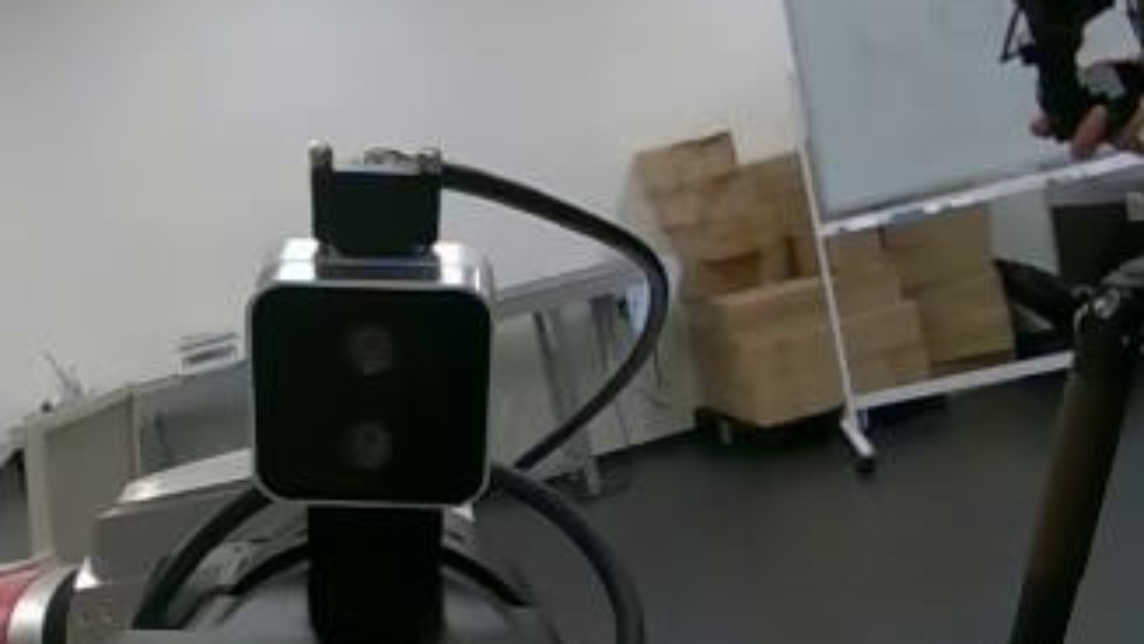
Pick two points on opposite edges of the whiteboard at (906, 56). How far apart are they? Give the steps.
Real size ≈ 62.0 cm
Edge pixels: (798, 86), (1007, 29)
Apparent size = √((1007 - 798)² + (86 - 29)²) = 217 px
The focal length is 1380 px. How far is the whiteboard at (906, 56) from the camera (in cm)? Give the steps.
Distance = focal length × real size / apparent size = 1380 × 62.0 / 217 = 394.3 cm
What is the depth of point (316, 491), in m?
0.247
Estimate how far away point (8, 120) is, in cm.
456.7
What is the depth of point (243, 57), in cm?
458.2
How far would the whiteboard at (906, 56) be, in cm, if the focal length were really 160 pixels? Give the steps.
Distance = focal length × real size / apparent size = 160 × 62.0 / 217 = 45.7 cm
